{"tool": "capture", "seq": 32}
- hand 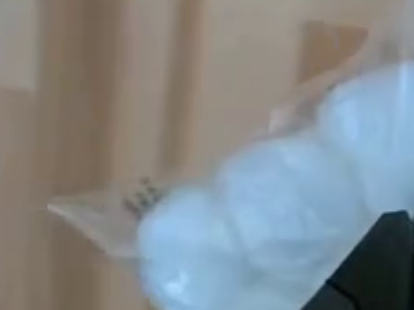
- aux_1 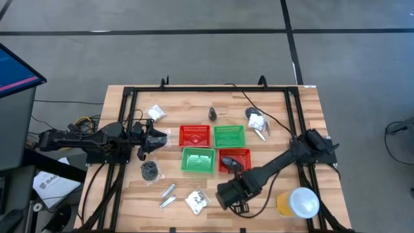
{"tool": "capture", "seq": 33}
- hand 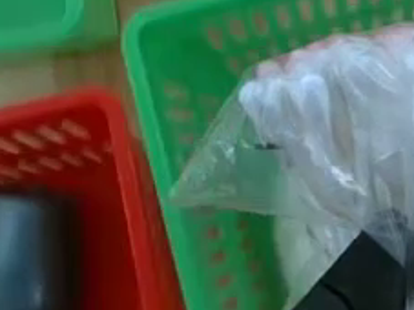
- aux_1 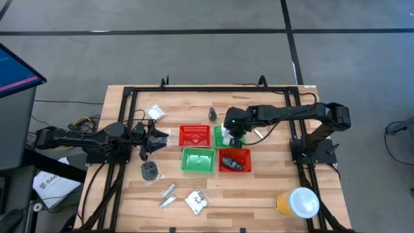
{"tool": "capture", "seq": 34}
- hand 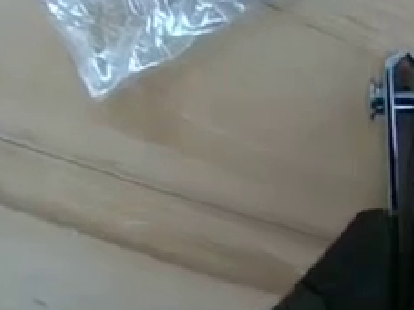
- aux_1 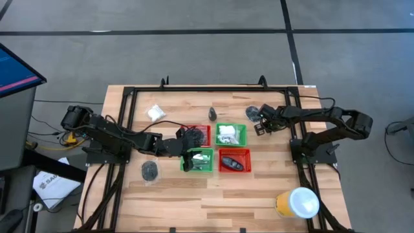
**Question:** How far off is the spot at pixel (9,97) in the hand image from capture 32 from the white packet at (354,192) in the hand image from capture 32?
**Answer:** Close to 5.5 in.

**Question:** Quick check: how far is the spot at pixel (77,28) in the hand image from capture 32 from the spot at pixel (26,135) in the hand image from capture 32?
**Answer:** They're about 1.7 in apart.

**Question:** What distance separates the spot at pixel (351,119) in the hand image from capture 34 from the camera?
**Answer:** Roughly 3.7 in from the viewpoint.

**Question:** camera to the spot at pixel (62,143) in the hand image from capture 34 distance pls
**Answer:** Estimated at 4.1 in.

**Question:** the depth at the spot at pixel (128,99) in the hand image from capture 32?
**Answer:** I'd estimate 8.5 in.

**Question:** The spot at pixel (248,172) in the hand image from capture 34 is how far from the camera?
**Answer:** Estimated at 3.9 in.

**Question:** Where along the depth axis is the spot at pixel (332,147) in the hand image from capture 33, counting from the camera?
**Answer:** About 4.1 in from the camera.

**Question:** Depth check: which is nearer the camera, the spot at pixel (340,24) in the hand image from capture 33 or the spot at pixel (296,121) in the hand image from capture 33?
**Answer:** The spot at pixel (296,121) in the hand image from capture 33, by the look of it.

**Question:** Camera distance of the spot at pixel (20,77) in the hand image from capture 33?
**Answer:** That's 9.4 in.

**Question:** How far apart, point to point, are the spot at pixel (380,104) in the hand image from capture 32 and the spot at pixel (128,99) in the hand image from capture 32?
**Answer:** roughly 4.3 in

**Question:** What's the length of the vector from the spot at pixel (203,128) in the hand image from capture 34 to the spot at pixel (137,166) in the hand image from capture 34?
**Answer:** Roughly 0.5 in.

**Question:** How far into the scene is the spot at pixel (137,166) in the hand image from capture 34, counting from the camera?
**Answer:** 4.1 in from the camera.

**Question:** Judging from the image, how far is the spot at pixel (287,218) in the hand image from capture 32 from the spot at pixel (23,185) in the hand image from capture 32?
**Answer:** Roughly 5.1 in in a straight line.

